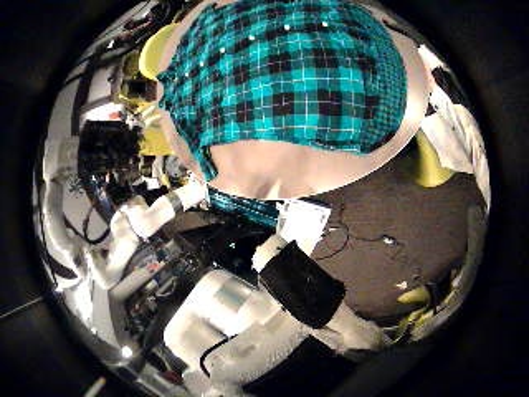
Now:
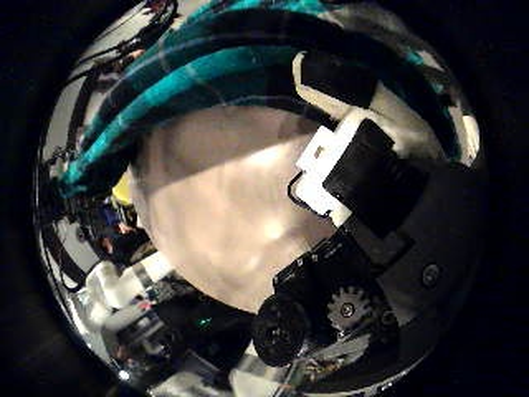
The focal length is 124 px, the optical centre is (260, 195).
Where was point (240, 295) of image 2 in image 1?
[279, 179]
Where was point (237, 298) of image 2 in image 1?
[275, 189]
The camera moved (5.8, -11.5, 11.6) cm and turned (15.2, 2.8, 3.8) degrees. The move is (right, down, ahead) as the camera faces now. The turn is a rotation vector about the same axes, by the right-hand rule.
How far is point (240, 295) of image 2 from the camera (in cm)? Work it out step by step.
Same point in image 1: (279, 179)
Lens distortion: too large to triangulate
Depth by eye: about 15.5 cm
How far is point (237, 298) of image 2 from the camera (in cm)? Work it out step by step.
Same point in image 1: (275, 189)
Lens distortion: too large to triangulate
Depth by eye: about 16.3 cm
